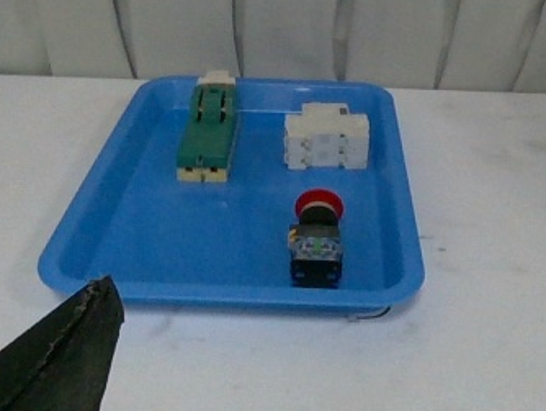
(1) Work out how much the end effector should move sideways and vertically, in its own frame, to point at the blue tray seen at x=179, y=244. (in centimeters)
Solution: left by 11.4 centimeters; down by 24.8 centimeters
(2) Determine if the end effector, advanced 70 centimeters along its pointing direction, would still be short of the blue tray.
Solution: no
